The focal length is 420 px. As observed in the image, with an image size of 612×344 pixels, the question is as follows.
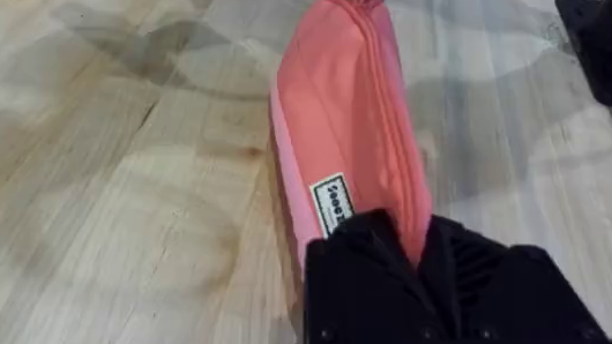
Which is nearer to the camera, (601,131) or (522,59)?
(601,131)

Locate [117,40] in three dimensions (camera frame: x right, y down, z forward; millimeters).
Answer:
(-160, -111, 358)

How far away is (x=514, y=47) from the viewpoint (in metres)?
0.449

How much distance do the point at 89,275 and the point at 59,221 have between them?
4.2 centimetres

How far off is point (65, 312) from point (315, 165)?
0.153 meters

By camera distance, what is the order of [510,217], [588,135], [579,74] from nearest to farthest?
[510,217] < [588,135] < [579,74]

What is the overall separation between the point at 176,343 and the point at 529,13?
1.699 feet

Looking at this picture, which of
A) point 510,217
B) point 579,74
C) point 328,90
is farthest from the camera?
point 579,74

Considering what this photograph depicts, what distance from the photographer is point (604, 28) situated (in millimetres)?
445

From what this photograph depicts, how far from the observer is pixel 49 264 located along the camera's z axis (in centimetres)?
22.8

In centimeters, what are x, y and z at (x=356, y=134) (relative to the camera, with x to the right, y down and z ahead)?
(2.6, -1.9, 22.1)

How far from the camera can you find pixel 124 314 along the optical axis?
8.58 inches

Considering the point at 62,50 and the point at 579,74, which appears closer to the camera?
the point at 62,50

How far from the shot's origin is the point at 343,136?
22.7cm

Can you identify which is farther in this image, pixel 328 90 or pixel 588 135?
pixel 588 135

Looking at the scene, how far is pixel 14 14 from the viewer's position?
1.180 ft

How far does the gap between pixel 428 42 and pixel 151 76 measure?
27.0 centimetres

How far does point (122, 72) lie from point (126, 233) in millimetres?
150

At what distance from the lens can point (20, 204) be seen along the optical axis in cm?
24.8

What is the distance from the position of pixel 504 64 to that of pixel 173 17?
322 millimetres

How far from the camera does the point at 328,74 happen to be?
24.2cm

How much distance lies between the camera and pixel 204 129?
12.19 inches

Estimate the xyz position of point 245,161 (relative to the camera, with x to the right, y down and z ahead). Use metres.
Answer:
(-0.043, -0.008, 0.297)
